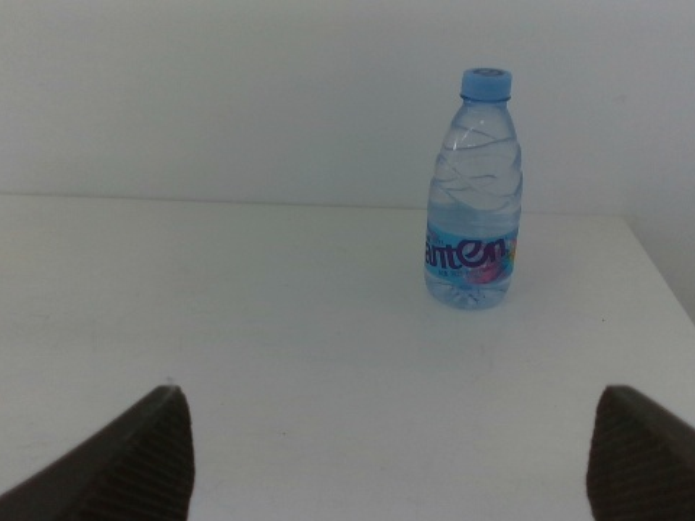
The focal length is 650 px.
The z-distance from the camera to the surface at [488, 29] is 55.8 centimeters.
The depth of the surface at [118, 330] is 44.8 centimeters.
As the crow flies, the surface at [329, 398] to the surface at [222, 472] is 7.9 centimeters.
